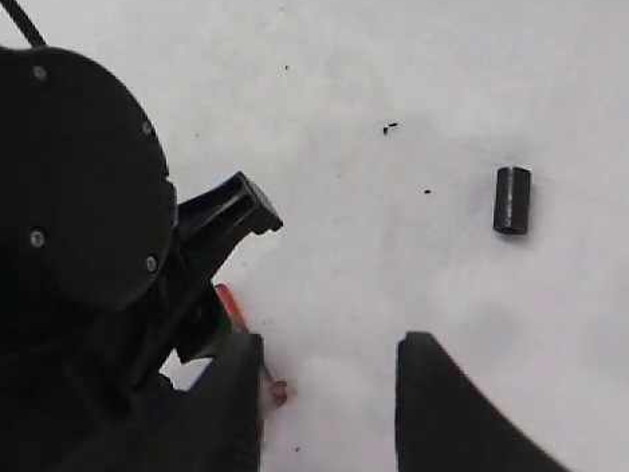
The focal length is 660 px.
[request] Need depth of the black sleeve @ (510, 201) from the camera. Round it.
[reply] 0.33m
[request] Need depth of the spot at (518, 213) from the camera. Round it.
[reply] 0.33m
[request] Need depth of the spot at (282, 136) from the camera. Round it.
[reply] 0.38m
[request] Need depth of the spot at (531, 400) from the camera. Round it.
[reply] 0.33m
